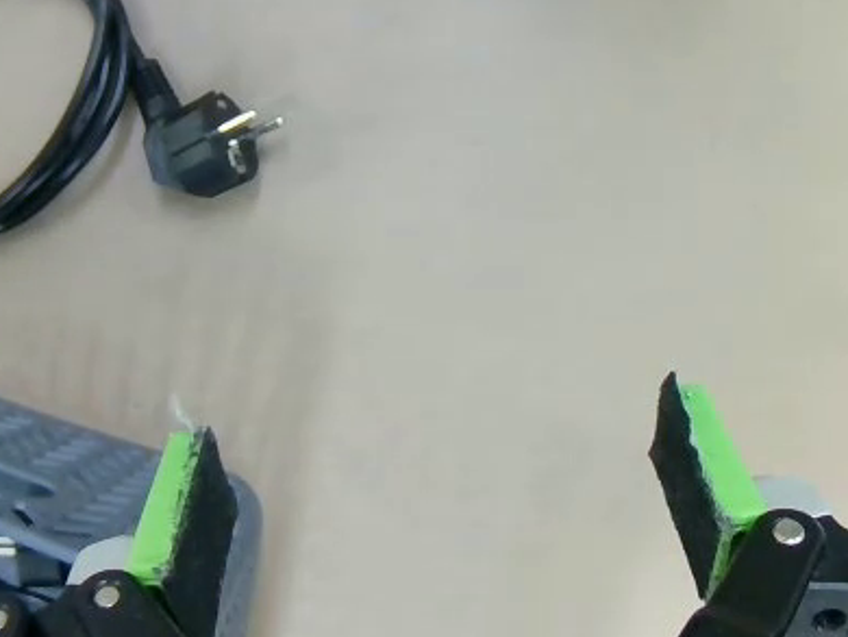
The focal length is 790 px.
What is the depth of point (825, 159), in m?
0.321
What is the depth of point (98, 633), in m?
0.084
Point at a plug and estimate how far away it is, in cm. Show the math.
Position in the image: (201, 144)
Edge pixels: (184, 190), (223, 96)
Span in the image = √((223 − 184)² + (190 − 96)²) = 102 px
Real span ≈ 3.9 cm
Depth = focal length × real span ÷ span in the image = 790 × 3.9 ÷ 102 = 30.2 cm
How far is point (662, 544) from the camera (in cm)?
31.8
